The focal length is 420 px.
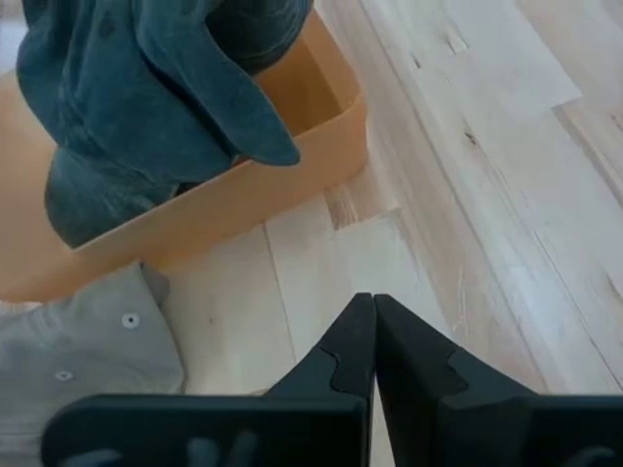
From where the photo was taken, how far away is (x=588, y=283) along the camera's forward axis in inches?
8.42

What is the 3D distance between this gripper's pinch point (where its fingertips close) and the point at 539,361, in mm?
149

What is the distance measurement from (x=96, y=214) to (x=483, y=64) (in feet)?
0.928

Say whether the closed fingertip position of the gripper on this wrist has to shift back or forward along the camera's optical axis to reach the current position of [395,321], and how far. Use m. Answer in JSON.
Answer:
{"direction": "back", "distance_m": 0.022}

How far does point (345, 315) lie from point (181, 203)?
0.171 m

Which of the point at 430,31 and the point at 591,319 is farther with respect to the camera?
the point at 430,31

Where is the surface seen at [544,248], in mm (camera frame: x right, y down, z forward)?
(131, 8, 228)

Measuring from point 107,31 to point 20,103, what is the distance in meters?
0.225

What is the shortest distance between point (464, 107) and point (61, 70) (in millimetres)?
238

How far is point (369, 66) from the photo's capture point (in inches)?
12.39

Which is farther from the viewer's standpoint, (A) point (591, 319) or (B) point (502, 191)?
(B) point (502, 191)

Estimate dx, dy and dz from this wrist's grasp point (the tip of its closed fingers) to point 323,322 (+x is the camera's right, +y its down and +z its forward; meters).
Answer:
(-0.008, 0.033, 0.141)

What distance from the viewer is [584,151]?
24.1 cm

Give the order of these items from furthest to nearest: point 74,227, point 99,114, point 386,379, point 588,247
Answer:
point 74,227, point 588,247, point 99,114, point 386,379

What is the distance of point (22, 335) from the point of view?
23.8 centimetres

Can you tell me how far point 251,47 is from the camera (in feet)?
0.640

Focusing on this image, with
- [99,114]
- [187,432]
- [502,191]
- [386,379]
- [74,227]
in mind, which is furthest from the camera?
[74,227]

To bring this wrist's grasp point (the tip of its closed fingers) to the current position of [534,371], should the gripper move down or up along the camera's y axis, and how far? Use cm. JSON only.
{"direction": "down", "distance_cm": 5.1}

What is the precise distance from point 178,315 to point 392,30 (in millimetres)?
262

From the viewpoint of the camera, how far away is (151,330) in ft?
0.803

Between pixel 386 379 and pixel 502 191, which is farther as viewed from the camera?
pixel 502 191

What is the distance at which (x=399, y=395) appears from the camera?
3.02 inches

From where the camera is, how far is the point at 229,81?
0.567 ft

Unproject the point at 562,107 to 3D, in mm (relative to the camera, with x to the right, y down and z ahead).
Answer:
(158, -80, 256)

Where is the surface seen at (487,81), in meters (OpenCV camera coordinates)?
(0.120, -0.104, 0.279)

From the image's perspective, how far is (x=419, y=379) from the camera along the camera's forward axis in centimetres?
6.3

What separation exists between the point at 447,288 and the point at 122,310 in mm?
184
